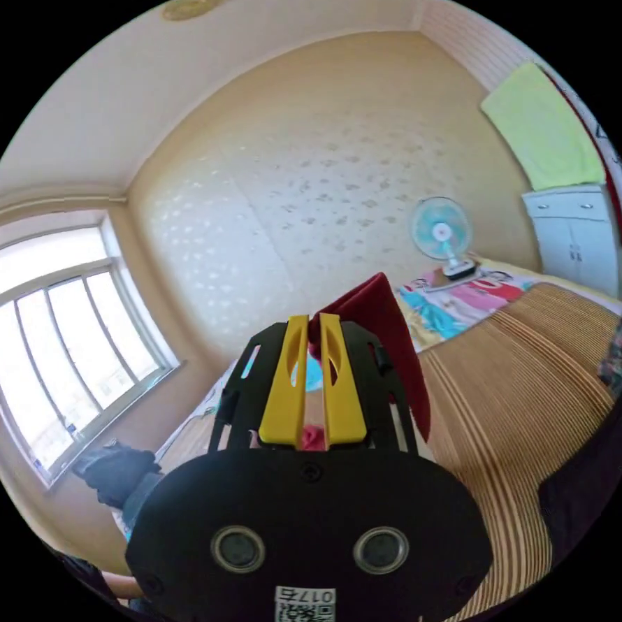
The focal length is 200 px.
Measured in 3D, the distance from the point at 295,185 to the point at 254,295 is 0.83m.
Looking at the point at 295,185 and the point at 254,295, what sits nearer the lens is the point at 295,185.
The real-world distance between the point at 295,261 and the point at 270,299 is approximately 0.33m.
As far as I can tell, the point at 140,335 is 1.37m from the camera.
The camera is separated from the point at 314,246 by 1.25m.
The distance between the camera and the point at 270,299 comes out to 1.42m.
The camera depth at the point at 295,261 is 1.31m.
